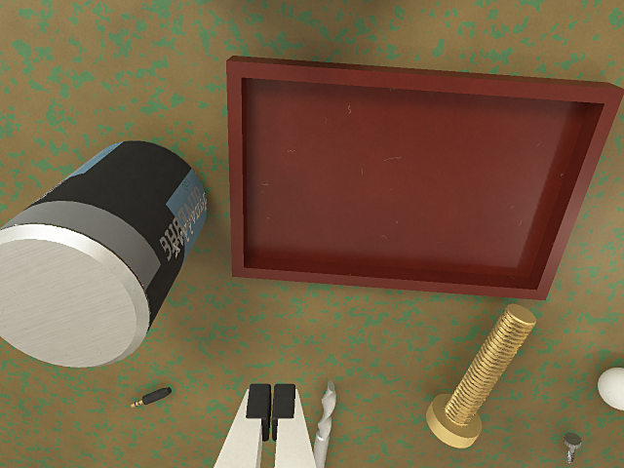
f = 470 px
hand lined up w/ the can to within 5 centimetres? nope
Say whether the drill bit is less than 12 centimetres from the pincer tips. nope
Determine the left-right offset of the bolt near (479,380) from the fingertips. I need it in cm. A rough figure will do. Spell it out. right: thirteen centimetres
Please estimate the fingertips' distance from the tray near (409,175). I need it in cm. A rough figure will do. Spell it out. sixteen centimetres
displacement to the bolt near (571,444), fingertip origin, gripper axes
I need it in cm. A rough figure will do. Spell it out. right: twenty-two centimetres, down: twenty centimetres and forward: thirteen centimetres
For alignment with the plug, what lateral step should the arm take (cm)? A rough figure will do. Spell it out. left: eleven centimetres
